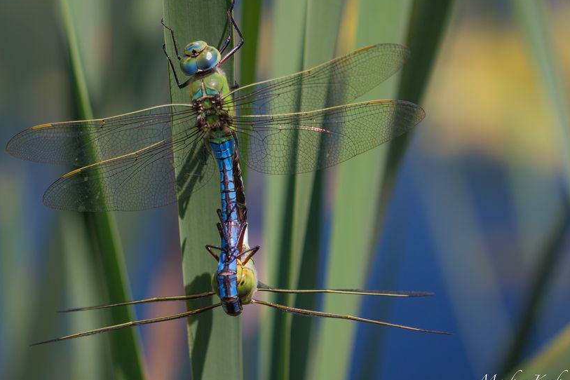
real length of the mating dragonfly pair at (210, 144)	9.5 cm
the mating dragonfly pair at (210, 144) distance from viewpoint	17.9 cm
